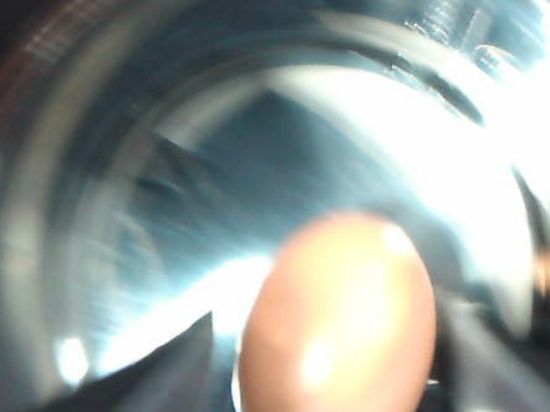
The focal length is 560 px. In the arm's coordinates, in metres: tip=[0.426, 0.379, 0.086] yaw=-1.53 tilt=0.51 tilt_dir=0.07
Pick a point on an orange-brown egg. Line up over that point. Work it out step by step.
Orange-brown egg: at (337, 346)
Where the gripper would land: (346, 315)
Offset right in the image ≈ -0.002 m
Offset up in the image ≈ -0.007 m
Image right, in the arm's axes = (cos(yaw), sin(yaw)) = (cos(-1.53), sin(-1.53)) = (0.041, -0.999)
Image up, in the arm's axes = (-sin(yaw), cos(yaw)) = (0.999, 0.041)
Move = offset right * image right + offset up * image up = -0.002 * (0.041, -0.999) + (-0.007) * (0.999, 0.041) = (-0.007, 0.002) m
Goal = tip + move = (0.426, 0.379) + (-0.007, 0.002) = (0.419, 0.381) m
Length of the move = sqrt((-0.007)^2 + 0.002^2) = 0.007 m
Lined up before the move (within 0.02 m)? 0.007 < 0.02, so yes
